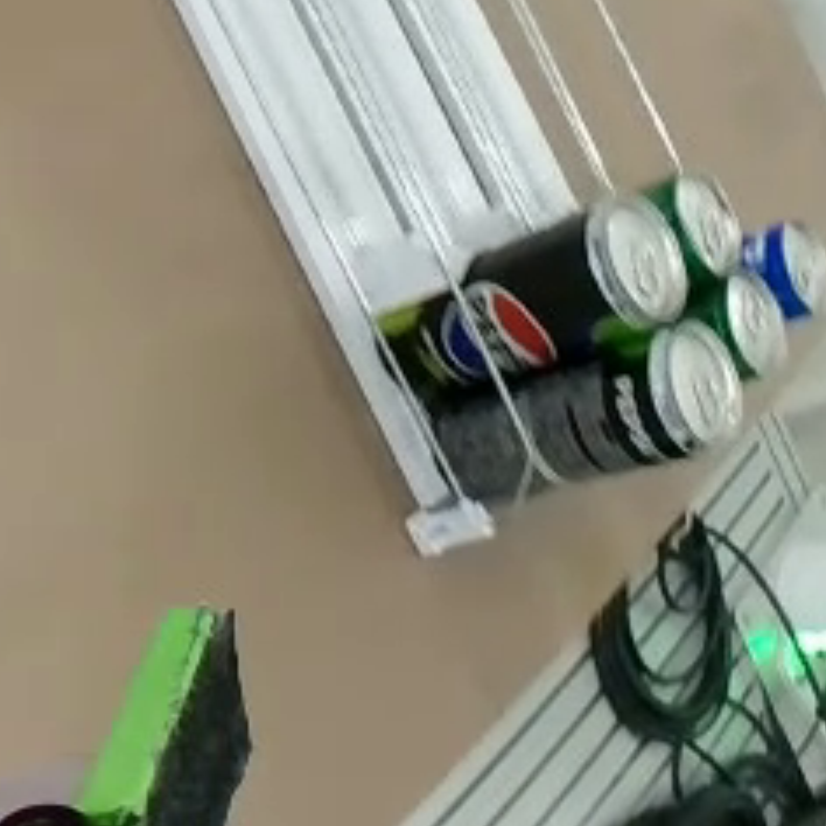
Question: Tapping the black can seen at (659,407) on its right edge sends it which way, away from the centre or toward the centre of the image?
Answer: toward the centre

Question: Where would you grab the black can seen at (659,407), its right or left side, to pull it out toward the nearest side edge of the image?
Answer: right

